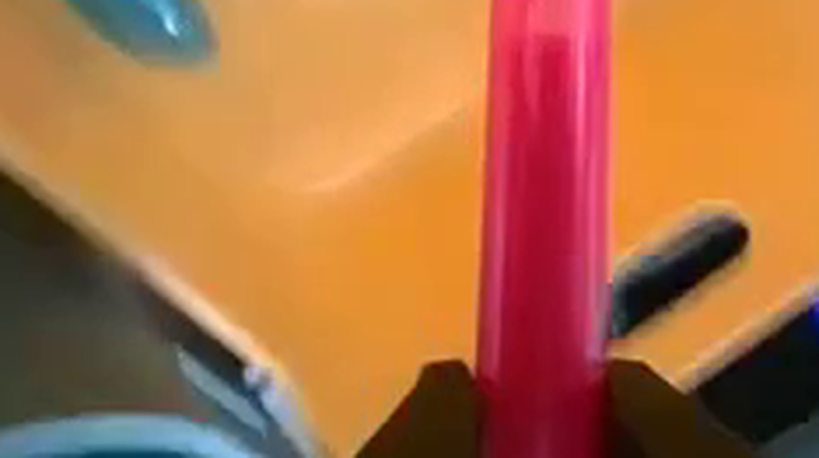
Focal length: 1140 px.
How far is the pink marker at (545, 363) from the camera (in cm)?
10.0
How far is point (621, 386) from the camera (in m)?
0.098
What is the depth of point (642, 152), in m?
0.244
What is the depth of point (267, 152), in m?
0.230
